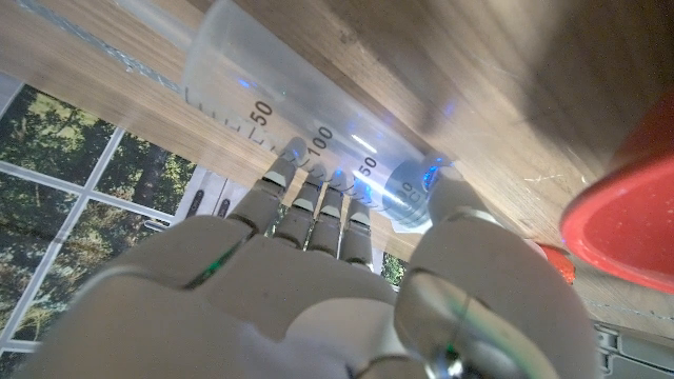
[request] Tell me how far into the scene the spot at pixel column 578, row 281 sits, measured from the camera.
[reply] Approximately 14.1 in.
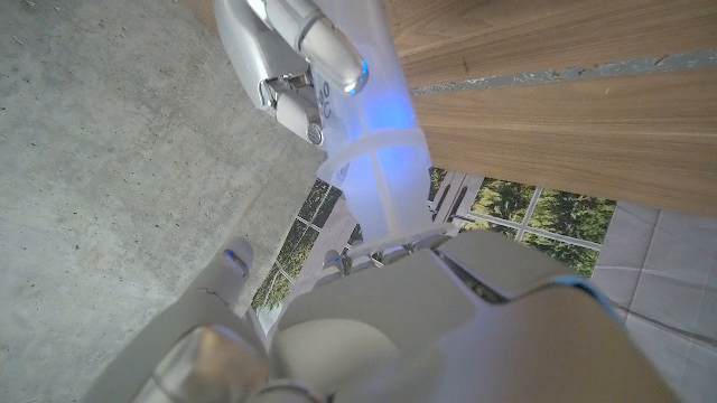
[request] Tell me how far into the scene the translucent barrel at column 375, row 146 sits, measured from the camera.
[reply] Approximately 4.4 in.
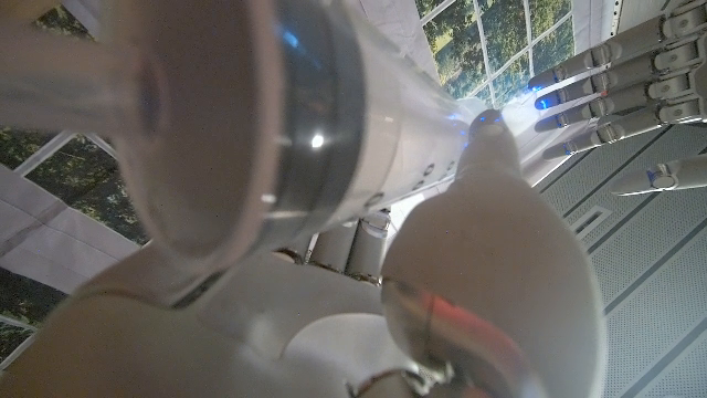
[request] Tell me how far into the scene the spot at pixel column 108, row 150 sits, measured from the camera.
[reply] Approximately 16.3 in.
